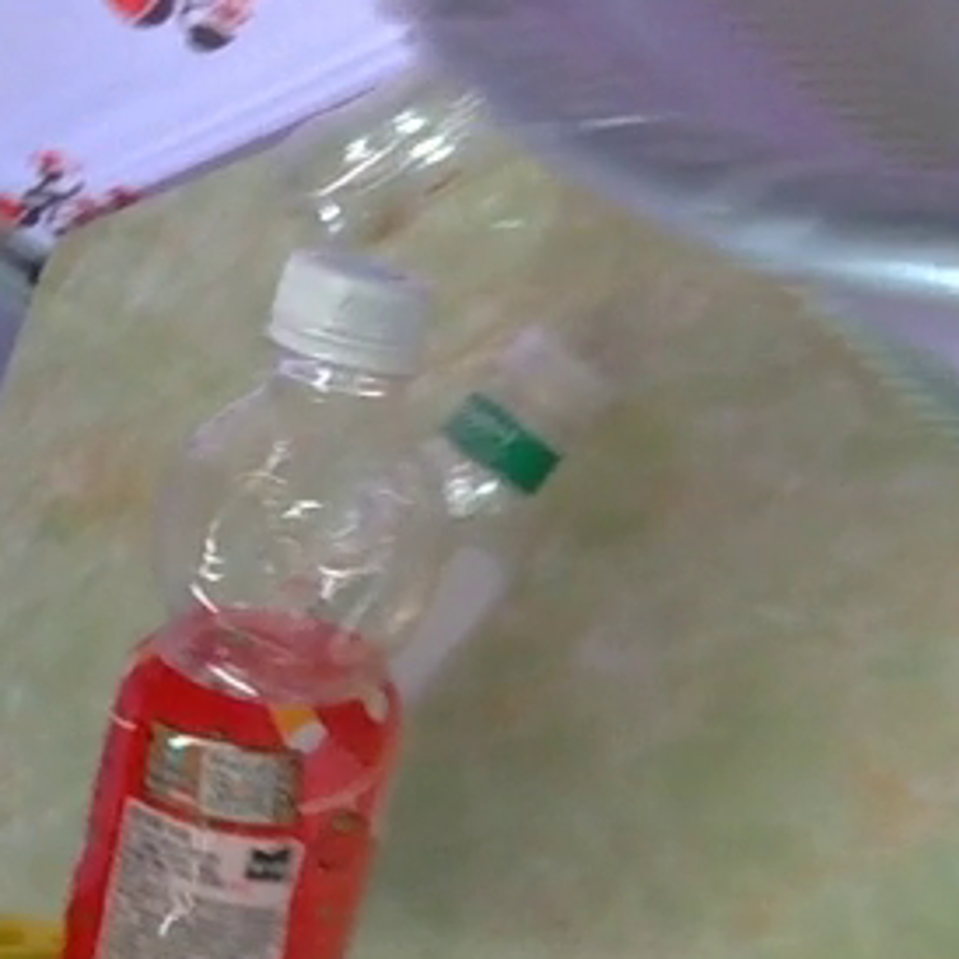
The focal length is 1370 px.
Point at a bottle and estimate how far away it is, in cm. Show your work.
Position in the image: (257, 712)
Endpoints: (119, 697), (395, 760)
Size in pixels = sqrt((395 - 119)**2 + (760 - 697)**2) = 283 px
Real size ~ 5.9 cm
Depth = focal length * real size / size in pixels = 1370 * 5.9 / 283 = 28.6 cm
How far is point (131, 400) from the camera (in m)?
0.72
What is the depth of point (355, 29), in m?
0.68
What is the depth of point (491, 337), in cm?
56.0
